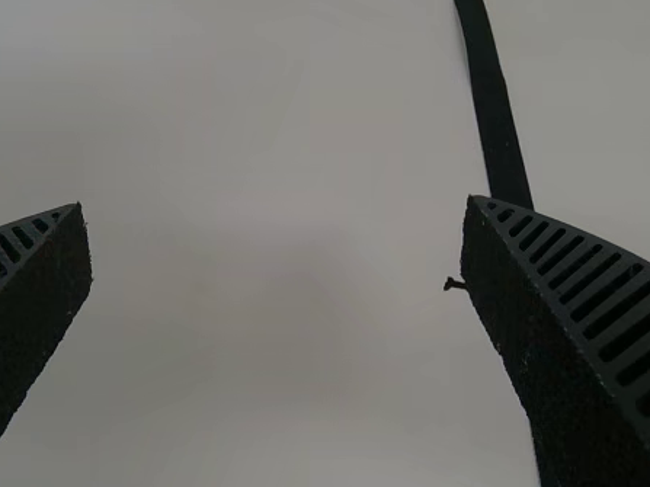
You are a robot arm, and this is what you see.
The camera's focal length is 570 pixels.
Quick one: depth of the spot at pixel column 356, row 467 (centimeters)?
25.7 cm.
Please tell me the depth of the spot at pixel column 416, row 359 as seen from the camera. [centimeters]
28.7 cm.
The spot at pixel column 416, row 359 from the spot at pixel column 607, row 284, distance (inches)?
8.2 in.
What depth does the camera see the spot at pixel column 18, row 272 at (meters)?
0.094 m.
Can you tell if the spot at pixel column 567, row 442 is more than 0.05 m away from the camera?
Yep.
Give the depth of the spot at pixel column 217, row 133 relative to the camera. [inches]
14.6 in.
